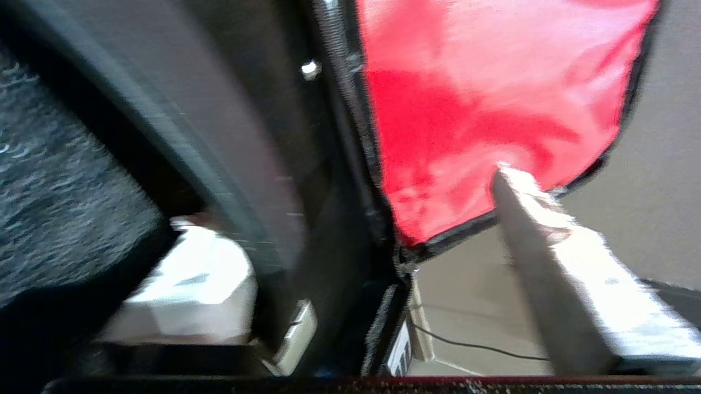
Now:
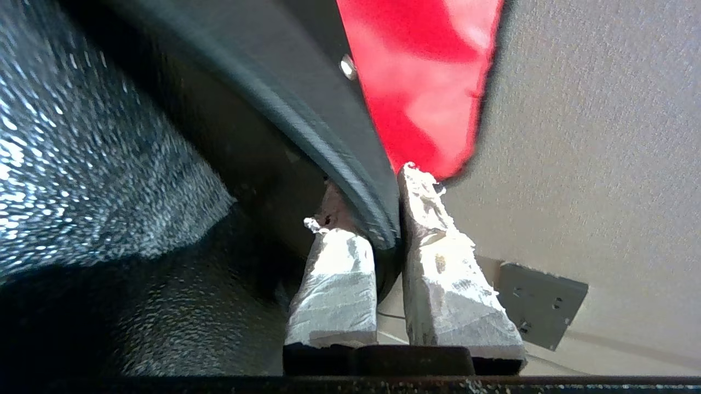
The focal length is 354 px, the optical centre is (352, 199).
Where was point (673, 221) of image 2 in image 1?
out of view
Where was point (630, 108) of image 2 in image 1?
out of view
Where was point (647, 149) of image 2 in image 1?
out of view
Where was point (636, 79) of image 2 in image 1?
out of view
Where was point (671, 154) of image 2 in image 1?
out of view
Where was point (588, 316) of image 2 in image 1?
out of view
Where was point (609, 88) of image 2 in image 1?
out of view
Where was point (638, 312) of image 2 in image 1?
out of view
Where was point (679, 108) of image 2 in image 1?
out of view
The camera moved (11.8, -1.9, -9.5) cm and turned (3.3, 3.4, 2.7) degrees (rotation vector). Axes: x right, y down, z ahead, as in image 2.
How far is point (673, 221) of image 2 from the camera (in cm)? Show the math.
Same point in image 1: out of view, so can't triangulate
Depth ~ 29.8 cm
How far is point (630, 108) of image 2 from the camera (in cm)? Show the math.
Same point in image 1: out of view, so can't triangulate
Depth ~ 25.2 cm
